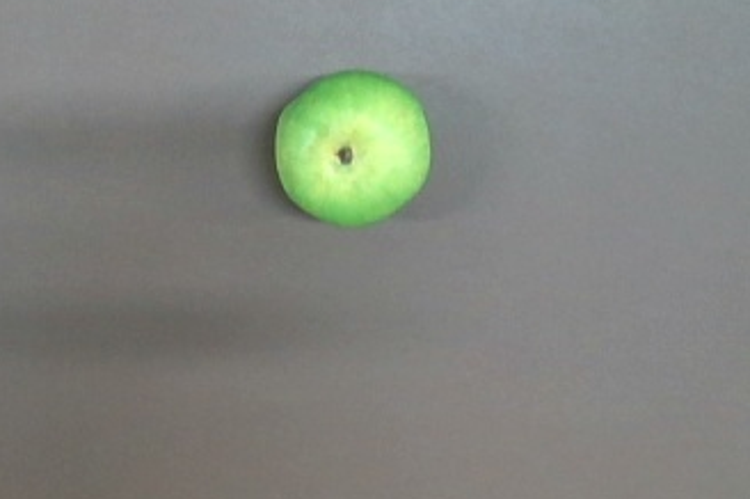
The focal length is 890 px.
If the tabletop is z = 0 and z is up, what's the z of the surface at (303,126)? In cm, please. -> 5.9 cm
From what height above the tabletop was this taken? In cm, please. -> 49.3 cm
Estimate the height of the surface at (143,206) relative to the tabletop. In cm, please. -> 0.0 cm
